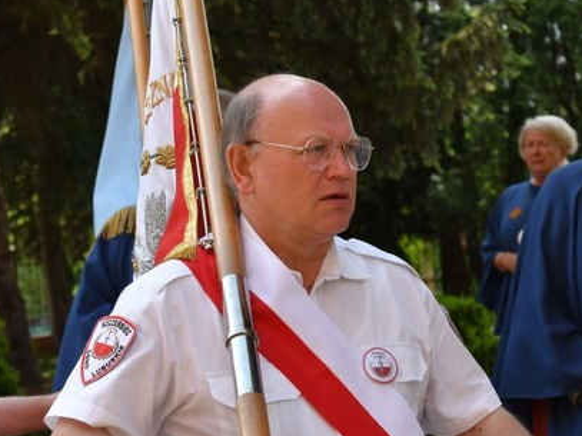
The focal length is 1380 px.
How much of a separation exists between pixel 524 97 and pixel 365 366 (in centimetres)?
2041

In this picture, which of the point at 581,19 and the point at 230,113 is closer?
the point at 230,113

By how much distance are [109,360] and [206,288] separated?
0.26 m

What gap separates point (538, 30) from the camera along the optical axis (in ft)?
74.6

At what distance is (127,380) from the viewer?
102 inches

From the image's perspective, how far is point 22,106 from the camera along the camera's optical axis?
1372cm

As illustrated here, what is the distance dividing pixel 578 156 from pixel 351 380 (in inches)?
787

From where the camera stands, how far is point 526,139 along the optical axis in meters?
8.34

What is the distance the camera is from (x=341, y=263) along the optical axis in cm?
296

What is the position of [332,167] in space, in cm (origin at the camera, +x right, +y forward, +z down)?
(8, 277, -10)

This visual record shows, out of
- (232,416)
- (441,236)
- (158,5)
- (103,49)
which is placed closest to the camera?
(232,416)

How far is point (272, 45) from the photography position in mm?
12440

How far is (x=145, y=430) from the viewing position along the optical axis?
8.61 ft

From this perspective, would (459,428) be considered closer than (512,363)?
Yes

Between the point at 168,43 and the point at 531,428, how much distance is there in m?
1.93

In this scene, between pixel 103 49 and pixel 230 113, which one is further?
pixel 103 49

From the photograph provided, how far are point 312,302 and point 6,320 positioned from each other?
1025 centimetres

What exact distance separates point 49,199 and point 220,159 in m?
12.7

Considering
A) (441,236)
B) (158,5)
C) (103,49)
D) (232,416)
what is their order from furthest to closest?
(441,236)
(103,49)
(158,5)
(232,416)

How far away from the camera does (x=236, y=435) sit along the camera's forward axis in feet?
8.79

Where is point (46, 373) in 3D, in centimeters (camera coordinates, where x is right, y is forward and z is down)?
(-297, 1678, 189)

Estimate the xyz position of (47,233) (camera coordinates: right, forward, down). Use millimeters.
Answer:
(-2923, 16626, 190)

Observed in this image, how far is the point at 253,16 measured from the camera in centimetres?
1227
